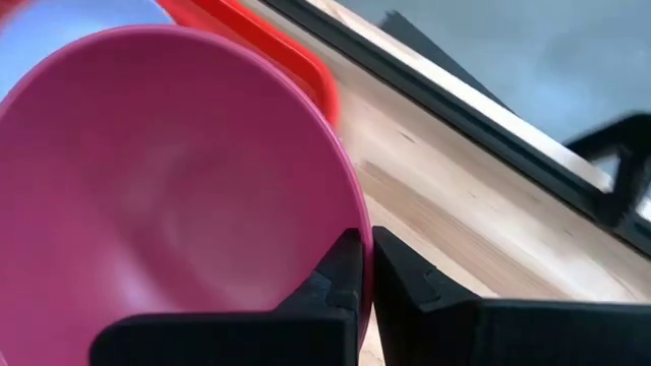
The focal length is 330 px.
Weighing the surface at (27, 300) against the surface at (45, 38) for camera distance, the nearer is the surface at (27, 300).
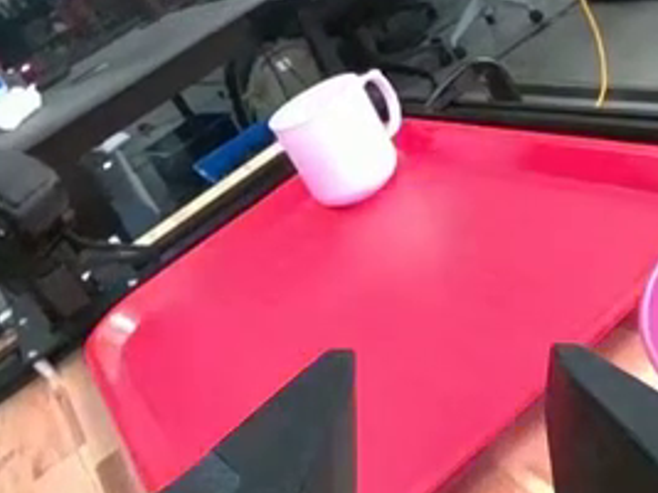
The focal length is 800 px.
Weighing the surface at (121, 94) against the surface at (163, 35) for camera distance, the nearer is the surface at (121, 94).
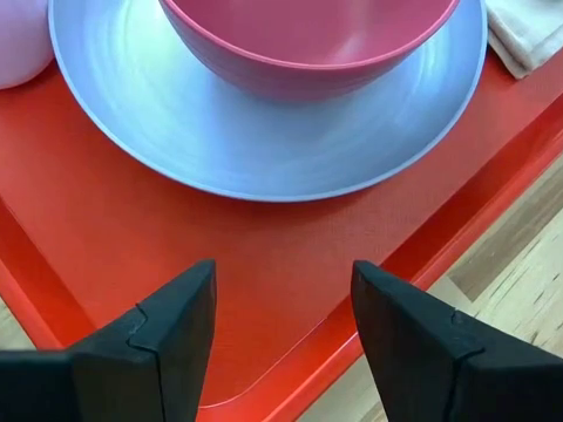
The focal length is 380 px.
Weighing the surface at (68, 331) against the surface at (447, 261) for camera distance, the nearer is the surface at (68, 331).
